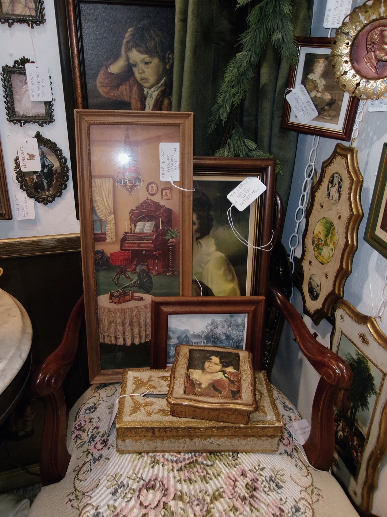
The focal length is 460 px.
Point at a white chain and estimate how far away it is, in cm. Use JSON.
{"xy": [303, 199], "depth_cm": 96.2}
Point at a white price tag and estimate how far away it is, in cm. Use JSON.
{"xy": [169, 161], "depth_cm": 79.9}
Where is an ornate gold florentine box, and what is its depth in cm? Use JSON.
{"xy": [187, 432], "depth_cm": 70.9}
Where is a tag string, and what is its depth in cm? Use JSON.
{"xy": [243, 239], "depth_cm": 87.2}
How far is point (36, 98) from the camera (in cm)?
89.6
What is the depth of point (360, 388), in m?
0.749
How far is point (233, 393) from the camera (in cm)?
71.4
